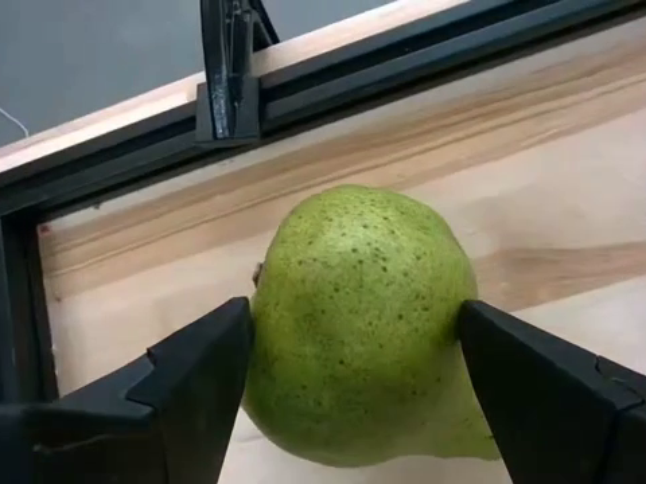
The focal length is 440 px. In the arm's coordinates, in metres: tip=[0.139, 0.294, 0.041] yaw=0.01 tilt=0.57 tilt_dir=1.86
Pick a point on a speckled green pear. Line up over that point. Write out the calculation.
Speckled green pear: at (360, 323)
Where the gripper would land: (364, 321)
Error right in the image ≈ 0.000 m
Error up in the image ≈ -0.001 m
Image right, in the arm's axes = (cos(yaw), sin(yaw)) = (cos(0.01), sin(0.01)) = (1.000, 0.010)
Image up, in the arm's axes = (-sin(yaw), cos(yaw)) = (-0.010, 1.000)
Move = error right × image right + error up × image up = 0.000 × (1.000, 0.010) + (-0.001) × (-0.010, 1.000) = (0.000, -0.001) m
New position = tip + move = (0.139, 0.294) + (0.000, -0.001) = (0.139, 0.293) m
Length of the move = √(0.000² + (-0.001)²) = 0.001 m
Lined up to begin with (within 0.02 m)? 0.001 < 0.02, so yes
